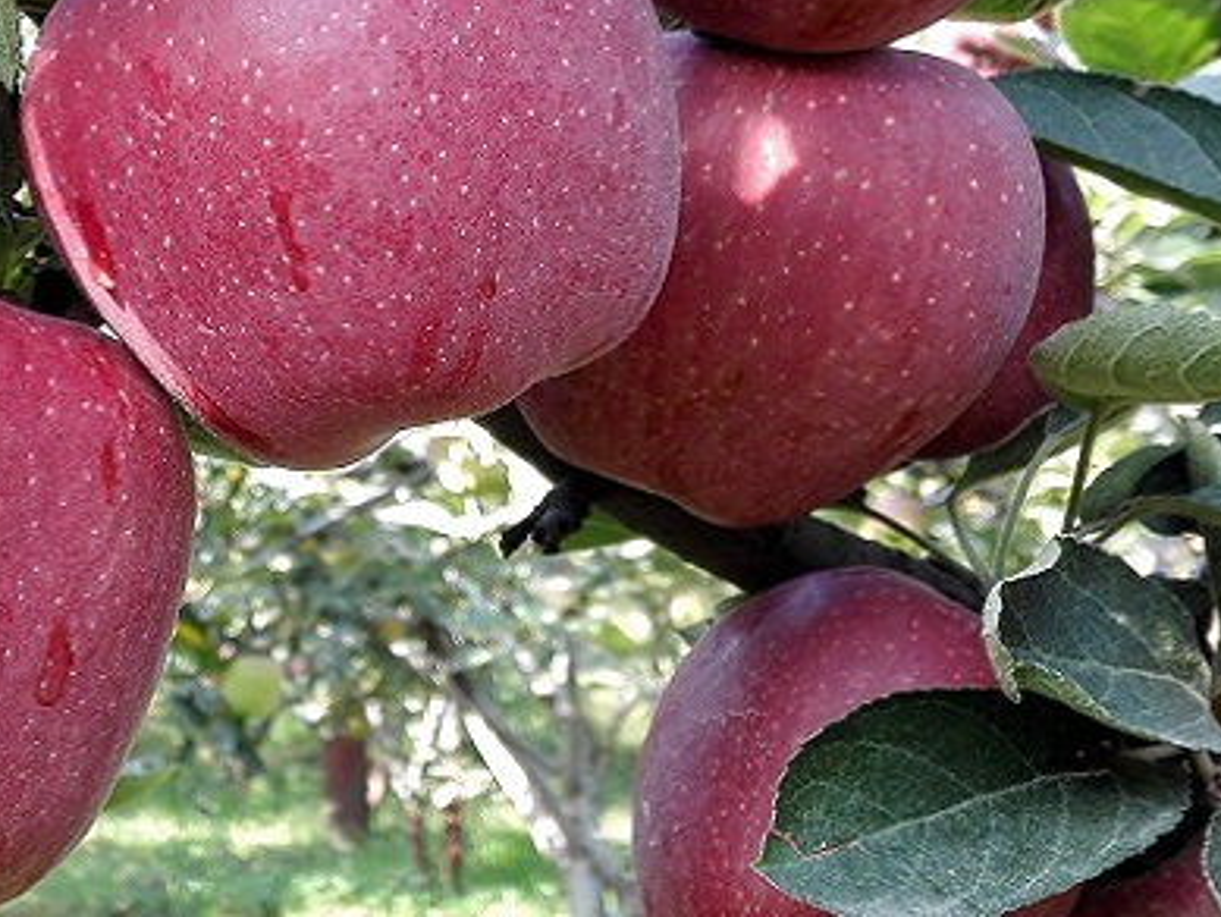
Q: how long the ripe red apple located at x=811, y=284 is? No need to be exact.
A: 3 in
